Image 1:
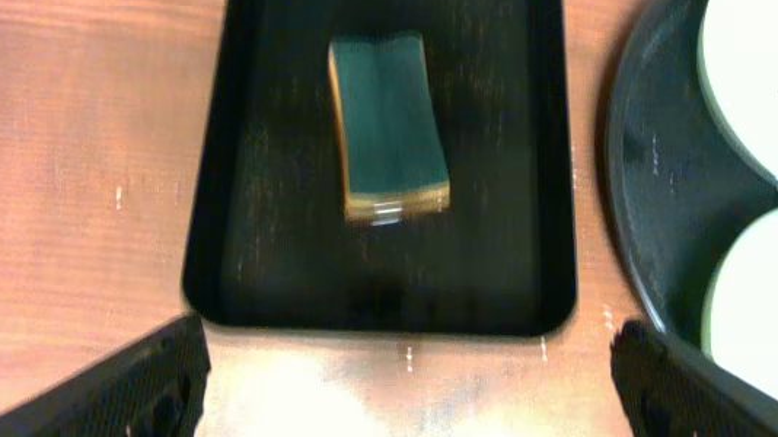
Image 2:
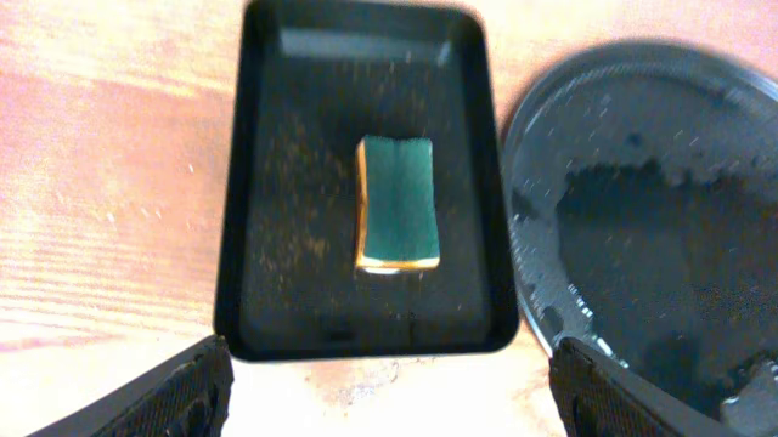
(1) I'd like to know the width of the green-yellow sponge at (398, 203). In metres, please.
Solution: About 0.054 m.
